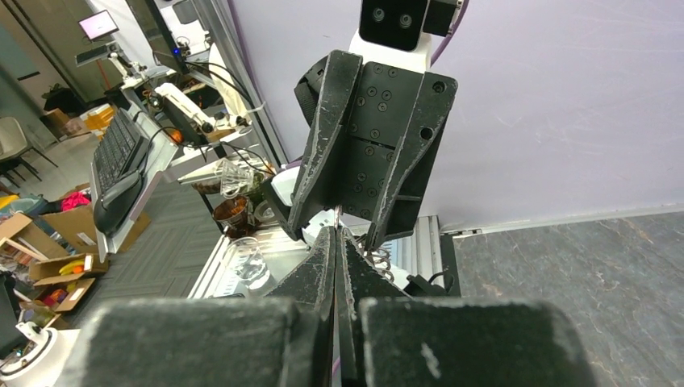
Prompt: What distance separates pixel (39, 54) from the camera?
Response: 4412mm

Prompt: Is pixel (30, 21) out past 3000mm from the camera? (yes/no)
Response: yes

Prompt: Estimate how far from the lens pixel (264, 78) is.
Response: 652mm

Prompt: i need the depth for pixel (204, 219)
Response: 2659mm

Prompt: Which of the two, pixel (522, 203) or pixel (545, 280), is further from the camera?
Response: pixel (522, 203)

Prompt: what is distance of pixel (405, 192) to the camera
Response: 215mm

